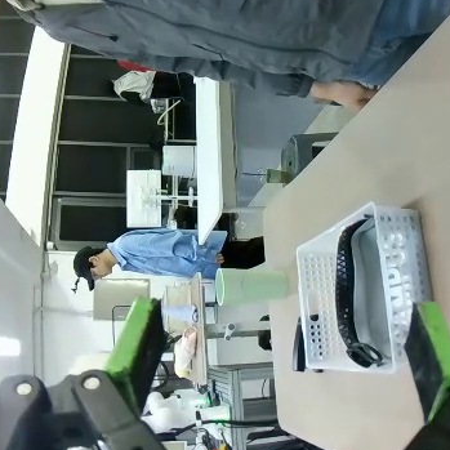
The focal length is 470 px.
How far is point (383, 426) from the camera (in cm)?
61.2
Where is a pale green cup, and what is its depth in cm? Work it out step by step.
Position in the image: (240, 286)
Edge pixels: (252, 270), (252, 302)
Span in pixels = 302 - 270 = 32 px
Physical span ≈ 7.5 cm
Depth = focal length * physical span / span in pixels = 470 * 7.5 / 32 = 110.2 cm
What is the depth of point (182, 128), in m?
5.099
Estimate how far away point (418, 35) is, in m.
0.731
